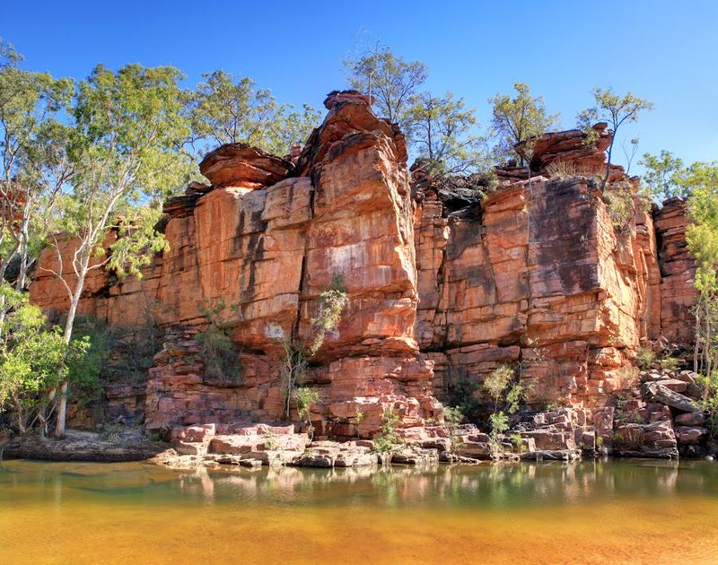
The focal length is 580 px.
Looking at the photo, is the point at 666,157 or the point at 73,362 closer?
the point at 73,362

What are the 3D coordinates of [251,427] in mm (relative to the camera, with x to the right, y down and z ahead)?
(-4080, 5514, 22234)

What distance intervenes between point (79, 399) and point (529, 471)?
59.7 ft

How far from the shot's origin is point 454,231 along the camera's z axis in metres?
30.8

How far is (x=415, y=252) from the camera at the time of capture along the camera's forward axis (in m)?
29.7

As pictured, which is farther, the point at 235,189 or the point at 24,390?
the point at 235,189

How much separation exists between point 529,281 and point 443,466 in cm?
1170

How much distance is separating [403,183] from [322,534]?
19.6 metres

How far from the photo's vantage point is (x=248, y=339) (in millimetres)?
26781

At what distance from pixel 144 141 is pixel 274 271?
7756mm

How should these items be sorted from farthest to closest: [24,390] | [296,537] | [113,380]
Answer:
[113,380]
[24,390]
[296,537]

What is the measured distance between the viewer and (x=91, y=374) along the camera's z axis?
2348 cm

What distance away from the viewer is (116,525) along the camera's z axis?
10578 mm

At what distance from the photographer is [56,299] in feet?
102

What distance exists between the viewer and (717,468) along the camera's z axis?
66.6 feet

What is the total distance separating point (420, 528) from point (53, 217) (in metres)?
22.1

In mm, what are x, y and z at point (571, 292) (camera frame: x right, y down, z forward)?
(9918, 482, 27312)

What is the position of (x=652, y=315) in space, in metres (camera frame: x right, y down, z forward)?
(16.12, 1.80, 32.16)

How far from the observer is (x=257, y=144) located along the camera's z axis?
38.2 metres

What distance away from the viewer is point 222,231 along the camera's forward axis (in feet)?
92.0

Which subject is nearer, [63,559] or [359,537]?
[63,559]

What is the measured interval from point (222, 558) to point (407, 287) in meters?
17.7

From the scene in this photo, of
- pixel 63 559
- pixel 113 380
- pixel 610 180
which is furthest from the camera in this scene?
pixel 610 180
